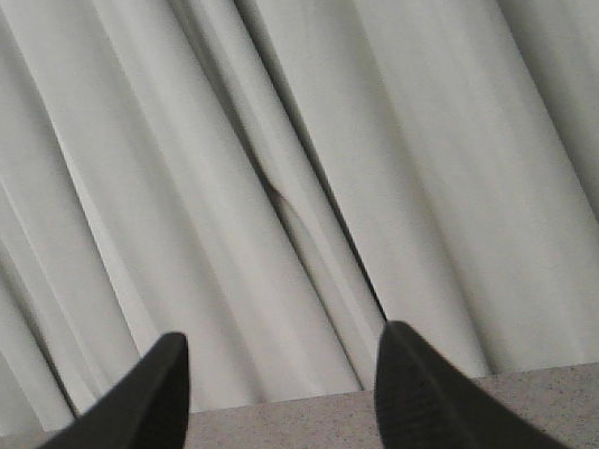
What's the distance from my viewpoint to the surface at 16,207? I need it in inches. Use a full sentence.
The camera sees the surface at 16,207 at a depth of 35.1 inches.
What's the camera depth reading for the surface at 262,403? I need it in inches. Use a full sentence.
The scene depth at the surface at 262,403 is 33.2 inches.
depth check: the surface at 71,5 vs the surface at 470,13, which is farther
Use a full sentence.
Of the pair the surface at 71,5 and the surface at 470,13, the one farther out is the surface at 71,5.
How far off is the surface at 115,353 from whoever took this picture? I need it in inches. Use a full sentence.
The depth of the surface at 115,353 is 37.4 inches.
how far apart the surface at 593,408 and the surface at 176,63
I need it in inches. Use a full sentence.
From the surface at 593,408 to the surface at 176,63 it is 24.2 inches.
need distance the surface at 16,207 to the surface at 470,13
I need it in inches. Use a full sentence.
The distance from the surface at 16,207 to the surface at 470,13 is 29.2 inches.
From this vantage point, how far off is the surface at 593,408? I need it in inches. Use a full sentence.
The z-distance from the camera to the surface at 593,408 is 21.6 inches.
From this vantage point, how far off is the surface at 176,63? I need it in inches. Use a full sentence.
The distance between the lens and the surface at 176,63 is 27.9 inches.
